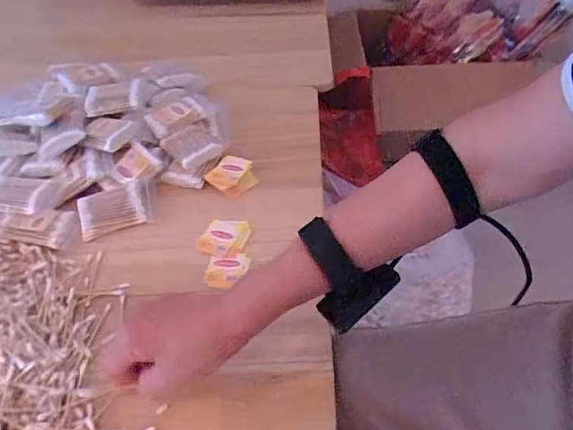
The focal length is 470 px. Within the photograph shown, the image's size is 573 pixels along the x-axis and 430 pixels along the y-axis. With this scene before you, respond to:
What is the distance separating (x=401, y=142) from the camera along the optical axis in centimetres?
116.8

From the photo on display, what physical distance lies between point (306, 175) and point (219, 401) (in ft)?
1.00

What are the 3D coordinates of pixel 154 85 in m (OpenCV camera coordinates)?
(-0.194, -0.192, 0.715)

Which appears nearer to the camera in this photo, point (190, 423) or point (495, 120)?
point (495, 120)

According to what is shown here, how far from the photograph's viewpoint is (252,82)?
775 mm

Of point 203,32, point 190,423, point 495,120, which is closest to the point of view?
point 495,120

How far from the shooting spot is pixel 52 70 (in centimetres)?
83.2

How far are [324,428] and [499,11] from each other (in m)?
1.08

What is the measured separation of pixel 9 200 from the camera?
0.59 meters

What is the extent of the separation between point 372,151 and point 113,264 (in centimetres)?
77.6

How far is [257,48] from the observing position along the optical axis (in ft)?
2.79

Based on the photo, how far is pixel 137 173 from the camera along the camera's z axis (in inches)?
23.96

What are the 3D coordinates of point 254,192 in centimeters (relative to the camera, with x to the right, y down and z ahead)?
(-3.9, -2.8, 60.1)

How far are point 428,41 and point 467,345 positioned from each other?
38.68 inches

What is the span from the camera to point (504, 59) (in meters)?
1.11

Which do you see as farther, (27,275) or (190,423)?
(27,275)

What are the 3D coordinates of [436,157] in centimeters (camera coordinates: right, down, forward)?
(11.1, -4.2, 34.1)

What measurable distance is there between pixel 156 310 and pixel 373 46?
46.23 inches

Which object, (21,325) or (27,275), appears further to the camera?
(27,275)

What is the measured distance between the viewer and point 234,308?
34.2 cm

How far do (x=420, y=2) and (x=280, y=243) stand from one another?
100.2 centimetres

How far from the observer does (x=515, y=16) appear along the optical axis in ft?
3.54

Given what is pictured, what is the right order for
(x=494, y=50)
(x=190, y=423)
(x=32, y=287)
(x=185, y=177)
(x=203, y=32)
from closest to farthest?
1. (x=190, y=423)
2. (x=32, y=287)
3. (x=185, y=177)
4. (x=203, y=32)
5. (x=494, y=50)
